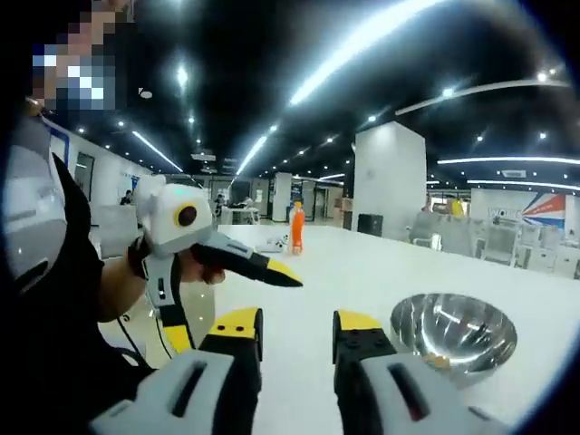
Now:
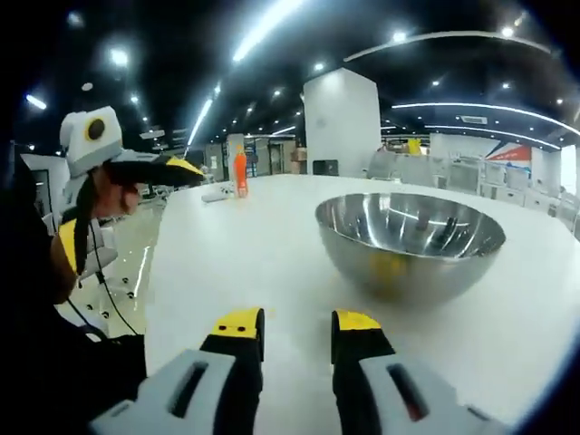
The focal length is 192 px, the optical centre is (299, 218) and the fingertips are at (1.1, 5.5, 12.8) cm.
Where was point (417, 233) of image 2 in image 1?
[456, 331]
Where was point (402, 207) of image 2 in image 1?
[451, 310]
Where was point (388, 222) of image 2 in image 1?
[437, 322]
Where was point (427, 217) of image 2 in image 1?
[467, 322]
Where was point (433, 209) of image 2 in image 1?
[473, 315]
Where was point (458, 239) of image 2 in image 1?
[484, 341]
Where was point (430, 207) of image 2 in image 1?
[470, 311]
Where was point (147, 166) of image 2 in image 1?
[241, 260]
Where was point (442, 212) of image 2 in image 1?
[479, 318]
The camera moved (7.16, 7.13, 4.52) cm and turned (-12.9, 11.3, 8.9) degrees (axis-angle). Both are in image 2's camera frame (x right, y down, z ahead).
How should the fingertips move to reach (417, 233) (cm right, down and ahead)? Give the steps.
In image 1: (456, 331)
Lens distortion: too large to triangulate
Depth by eye: about 20.1 cm
Right of the camera: about 14.3 cm
Down from the camera: about 1.8 cm
From the fingertips = (right, down, depth) - fingertips = (14.3, 1.8, 20.1) - (1.1, 5.5, 12.8) = (13.2, -3.7, 7.3) cm
Between the fingers? no
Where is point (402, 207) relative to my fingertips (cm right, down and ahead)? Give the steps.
In image 1: (451, 310)
Lens distortion: too large to triangulate
Depth by eye: about 22.7 cm
Right of the camera: about 13.7 cm
Down from the camera: about -1.5 cm
From the fingertips = (right, down, depth) - fingertips = (13.7, -1.5, 22.7) - (1.1, 5.5, 12.8) = (12.6, -7.0, 9.9) cm
Between the fingers? no
